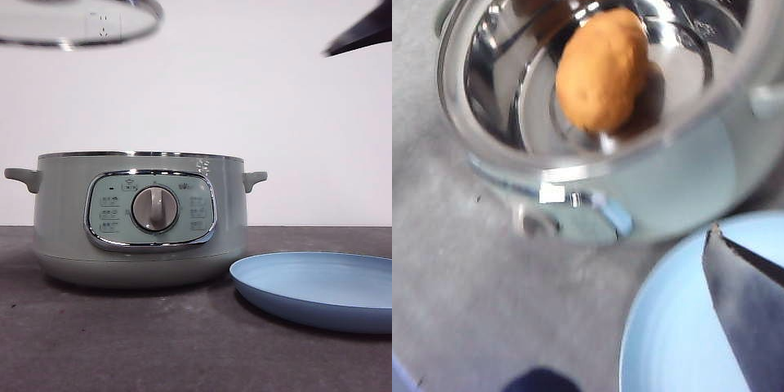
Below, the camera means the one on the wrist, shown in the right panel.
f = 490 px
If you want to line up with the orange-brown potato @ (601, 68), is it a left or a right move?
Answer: right
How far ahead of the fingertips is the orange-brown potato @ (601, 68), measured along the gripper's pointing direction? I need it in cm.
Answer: 22.5
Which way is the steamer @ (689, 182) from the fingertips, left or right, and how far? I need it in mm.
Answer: 92 to the right
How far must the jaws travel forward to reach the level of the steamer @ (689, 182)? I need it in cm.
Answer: 14.9
